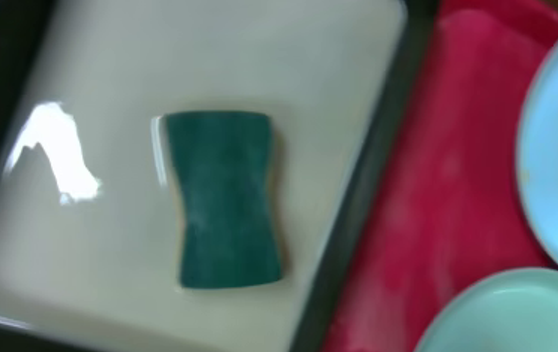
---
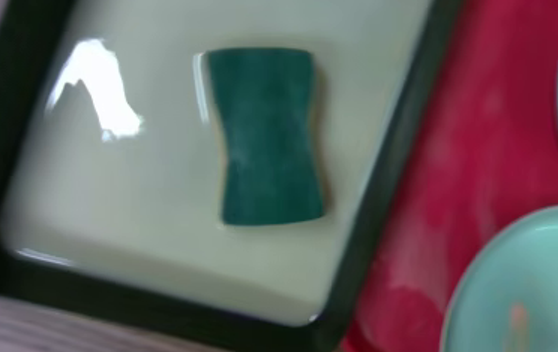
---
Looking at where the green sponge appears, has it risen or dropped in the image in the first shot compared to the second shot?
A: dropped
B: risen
A
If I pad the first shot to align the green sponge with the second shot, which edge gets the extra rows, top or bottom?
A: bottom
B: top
A
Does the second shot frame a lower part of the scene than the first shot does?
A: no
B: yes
B
